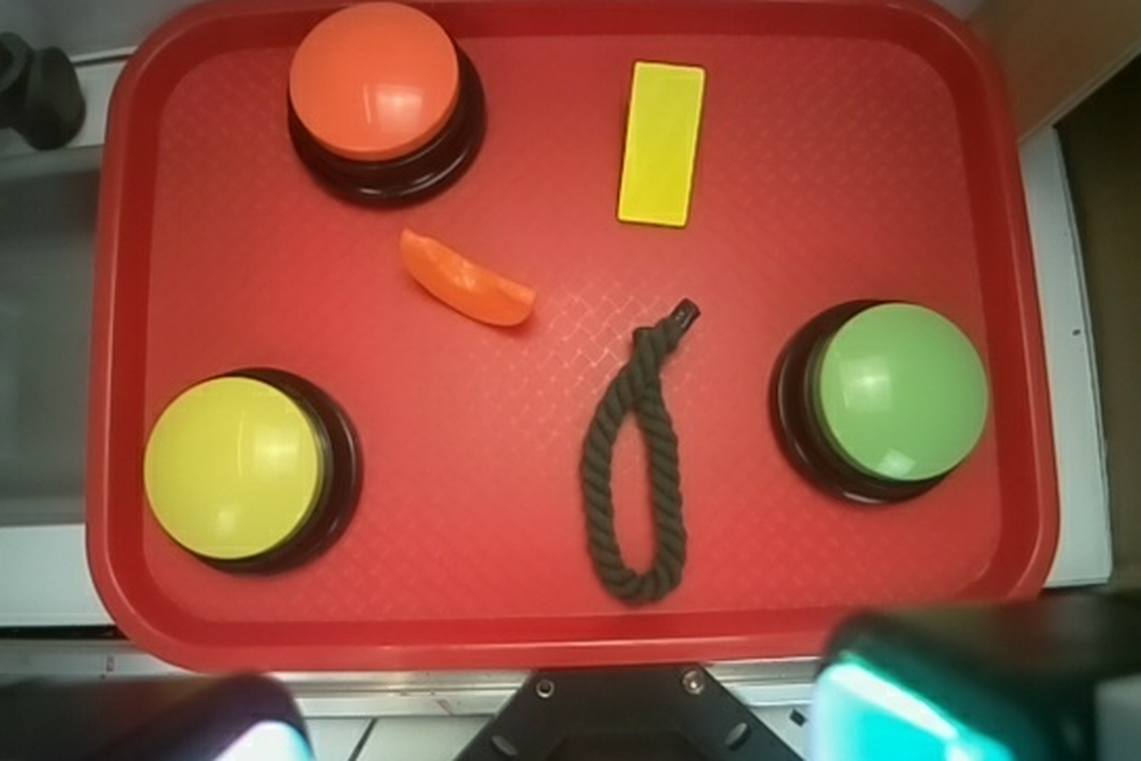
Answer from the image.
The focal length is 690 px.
Trading the positions of the pale green-topped button at pixel [902, 380] and the yellow button at pixel [234, 461], which of them, the yellow button at pixel [234, 461] or the pale green-topped button at pixel [902, 380], moves to the left?
=> the pale green-topped button
A gripper sweeps horizontally across the image from the left edge to the right edge. Which does it pass first, the yellow button at pixel [234, 461] or the pale green-topped button at pixel [902, 380]?
=> the yellow button
Sorting detections by x descending, would the red tray at pixel [860, 169] come after or before an object sitting exactly at the image centre?
=> before
